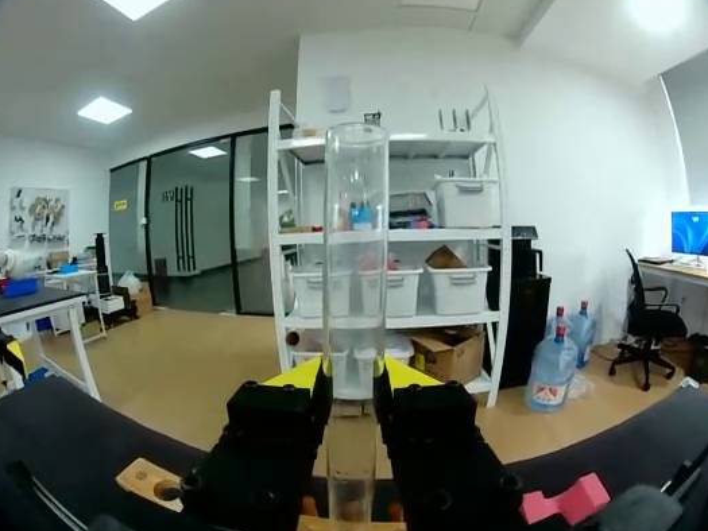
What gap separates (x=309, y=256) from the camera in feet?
5.980

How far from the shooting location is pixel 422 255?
1693 mm

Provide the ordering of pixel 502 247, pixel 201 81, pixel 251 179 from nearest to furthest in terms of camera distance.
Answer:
pixel 502 247 → pixel 201 81 → pixel 251 179

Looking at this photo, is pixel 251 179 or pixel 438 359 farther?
pixel 251 179

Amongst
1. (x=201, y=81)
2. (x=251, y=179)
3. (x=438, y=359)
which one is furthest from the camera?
(x=251, y=179)

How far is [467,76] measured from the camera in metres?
1.533

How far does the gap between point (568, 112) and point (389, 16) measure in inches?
58.52

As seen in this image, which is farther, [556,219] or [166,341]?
[166,341]

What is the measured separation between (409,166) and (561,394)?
163.9cm

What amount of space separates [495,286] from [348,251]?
1.618m

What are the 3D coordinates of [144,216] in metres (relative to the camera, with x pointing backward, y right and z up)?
(-3.359, -3.110, 0.698)

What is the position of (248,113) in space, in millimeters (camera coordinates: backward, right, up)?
(-2974, -1305, 1848)

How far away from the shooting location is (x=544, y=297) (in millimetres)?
1376

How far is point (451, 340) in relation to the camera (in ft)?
4.460

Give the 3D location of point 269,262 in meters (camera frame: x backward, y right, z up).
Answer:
(-3.224, -0.988, 0.036)

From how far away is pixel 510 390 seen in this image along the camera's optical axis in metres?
1.453

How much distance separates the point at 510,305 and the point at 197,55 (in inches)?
120.14

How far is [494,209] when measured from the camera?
1217mm

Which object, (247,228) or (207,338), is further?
(247,228)

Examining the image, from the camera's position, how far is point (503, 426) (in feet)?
3.770

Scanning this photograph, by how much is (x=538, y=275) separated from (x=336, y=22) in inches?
86.72

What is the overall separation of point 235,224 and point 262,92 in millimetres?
1588

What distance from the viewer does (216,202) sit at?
3.214m
